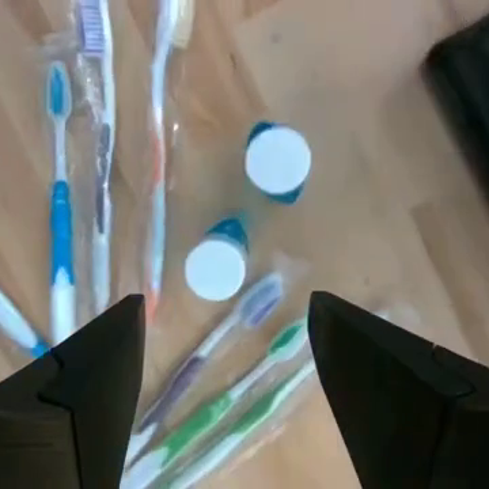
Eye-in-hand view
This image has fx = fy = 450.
The forward offset of the white cap seen at x=215, y=269 from the gripper's fingertips along the tool axis is 54 mm.
For the fingers to line up with the white cap seen at x=215, y=269, the hand should shift 3 mm left.
